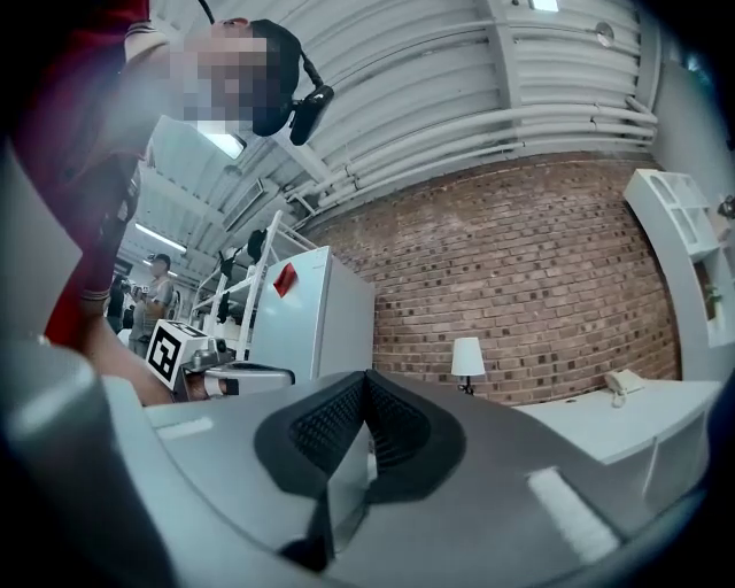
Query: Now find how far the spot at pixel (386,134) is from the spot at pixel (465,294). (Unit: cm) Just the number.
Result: 162.2
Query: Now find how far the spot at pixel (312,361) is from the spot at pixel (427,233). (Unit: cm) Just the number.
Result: 115.8
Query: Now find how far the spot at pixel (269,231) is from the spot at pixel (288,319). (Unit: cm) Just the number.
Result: 77.0
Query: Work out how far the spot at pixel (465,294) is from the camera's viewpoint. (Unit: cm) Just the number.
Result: 98.2
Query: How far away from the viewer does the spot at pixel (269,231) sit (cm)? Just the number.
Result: 113.4
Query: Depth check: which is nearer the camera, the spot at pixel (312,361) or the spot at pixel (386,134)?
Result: spot at pixel (312,361)
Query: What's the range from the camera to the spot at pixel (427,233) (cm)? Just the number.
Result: 125.3
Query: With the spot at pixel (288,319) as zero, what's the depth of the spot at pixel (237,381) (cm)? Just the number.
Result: -59.8
